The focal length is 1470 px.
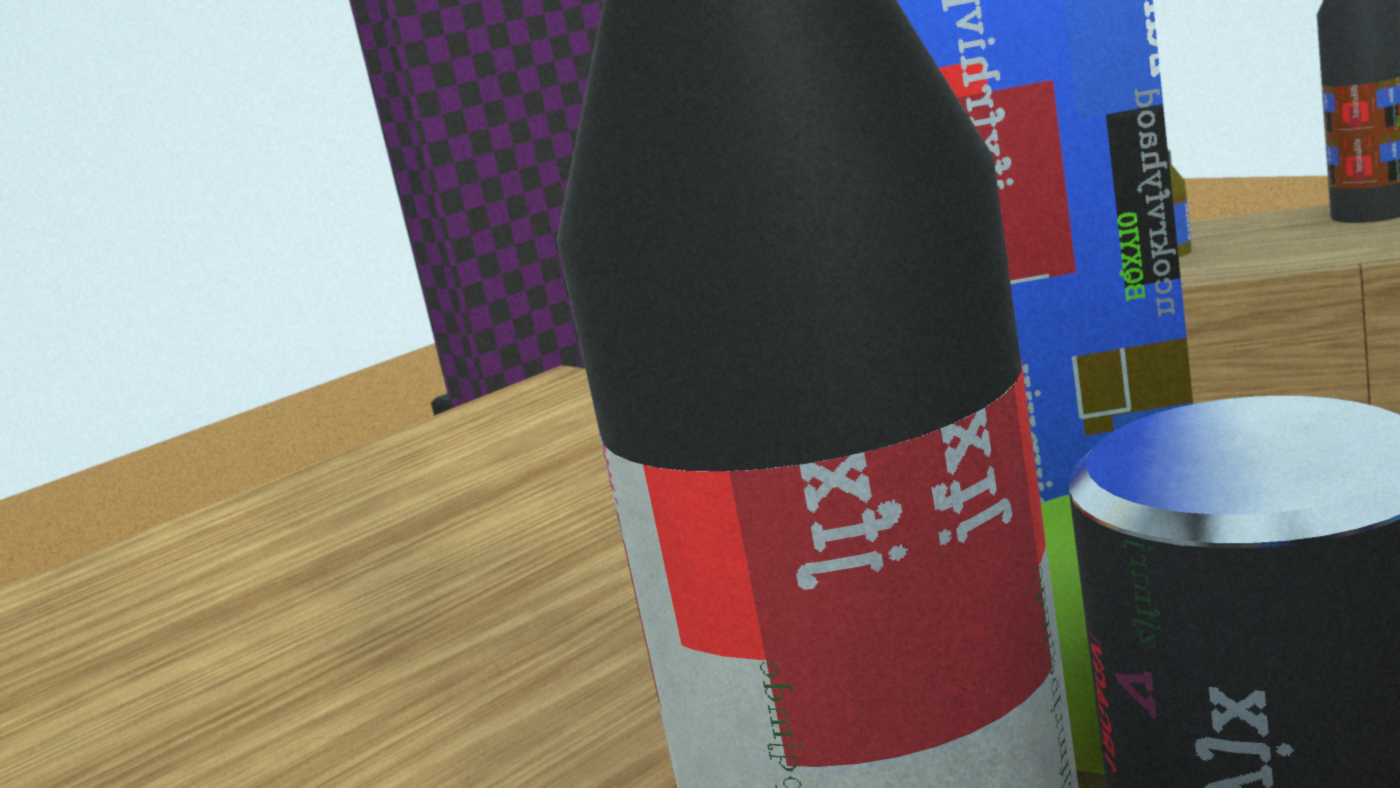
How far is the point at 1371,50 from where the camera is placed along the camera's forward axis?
159.6cm

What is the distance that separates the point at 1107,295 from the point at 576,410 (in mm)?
455

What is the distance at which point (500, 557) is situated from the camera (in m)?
0.632

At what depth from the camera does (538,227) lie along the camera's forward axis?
135.3cm

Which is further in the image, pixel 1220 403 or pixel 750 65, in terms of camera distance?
pixel 1220 403

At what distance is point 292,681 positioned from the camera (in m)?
0.551

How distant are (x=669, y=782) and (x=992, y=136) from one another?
207mm

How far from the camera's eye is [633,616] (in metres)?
0.549

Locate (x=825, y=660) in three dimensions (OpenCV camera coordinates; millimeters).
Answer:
(20, 43, 238)

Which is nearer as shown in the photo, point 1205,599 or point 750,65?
point 750,65

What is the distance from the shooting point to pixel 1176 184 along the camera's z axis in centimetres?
164.6

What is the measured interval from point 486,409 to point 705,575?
63.5cm

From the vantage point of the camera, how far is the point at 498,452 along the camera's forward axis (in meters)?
0.778

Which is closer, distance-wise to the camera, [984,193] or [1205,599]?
[984,193]

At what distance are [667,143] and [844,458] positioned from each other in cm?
5.5

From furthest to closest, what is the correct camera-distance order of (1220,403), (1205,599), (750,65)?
1. (1220,403)
2. (1205,599)
3. (750,65)

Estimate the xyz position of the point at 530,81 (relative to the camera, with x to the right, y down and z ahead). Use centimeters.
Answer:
(-15.3, -28.3, 133.3)

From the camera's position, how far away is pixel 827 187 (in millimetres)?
219

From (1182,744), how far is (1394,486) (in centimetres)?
6.5

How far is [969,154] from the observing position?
23.4cm

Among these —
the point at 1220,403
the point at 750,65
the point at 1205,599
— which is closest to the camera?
the point at 750,65

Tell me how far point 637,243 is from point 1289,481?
0.143m

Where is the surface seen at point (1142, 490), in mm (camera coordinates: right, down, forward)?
(88, 19, 294)
